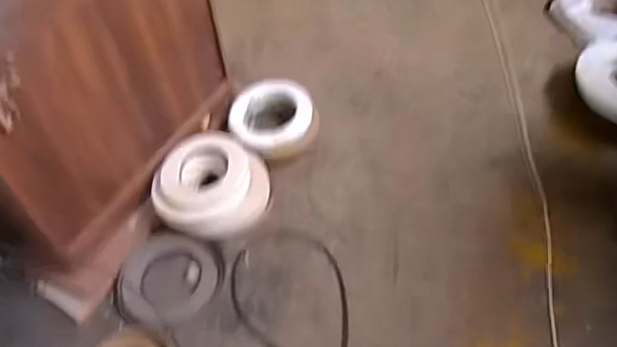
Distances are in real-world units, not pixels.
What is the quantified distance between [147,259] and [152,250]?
0.028 meters

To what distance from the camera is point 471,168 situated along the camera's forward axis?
1.893m

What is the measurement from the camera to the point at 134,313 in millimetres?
1706

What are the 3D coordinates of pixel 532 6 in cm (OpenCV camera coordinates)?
(95.1, -70.6, 228.7)

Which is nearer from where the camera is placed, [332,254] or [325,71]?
[332,254]

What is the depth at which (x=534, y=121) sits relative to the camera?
2.073m

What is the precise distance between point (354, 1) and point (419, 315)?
1.428 metres

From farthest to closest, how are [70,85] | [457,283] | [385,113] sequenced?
[385,113], [457,283], [70,85]

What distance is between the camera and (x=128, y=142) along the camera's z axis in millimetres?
1717

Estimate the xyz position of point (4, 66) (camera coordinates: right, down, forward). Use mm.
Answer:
(-639, -231, 1233)

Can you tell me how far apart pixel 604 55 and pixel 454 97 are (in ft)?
1.801

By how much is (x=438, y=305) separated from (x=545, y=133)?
846 millimetres

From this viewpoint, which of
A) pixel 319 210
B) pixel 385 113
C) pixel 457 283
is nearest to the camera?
pixel 457 283

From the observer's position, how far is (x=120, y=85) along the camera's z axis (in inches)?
62.77

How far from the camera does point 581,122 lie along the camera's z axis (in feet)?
6.722

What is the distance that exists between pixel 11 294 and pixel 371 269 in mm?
994

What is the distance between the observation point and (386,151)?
6.497ft

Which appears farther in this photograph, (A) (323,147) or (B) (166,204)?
(A) (323,147)

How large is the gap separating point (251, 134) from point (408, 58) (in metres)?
0.717

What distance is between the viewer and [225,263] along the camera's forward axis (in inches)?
68.88

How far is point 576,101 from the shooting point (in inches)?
80.85

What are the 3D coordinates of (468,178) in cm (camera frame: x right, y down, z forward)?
(53.3, 1.2, 186.9)

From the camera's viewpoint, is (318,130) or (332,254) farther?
(318,130)
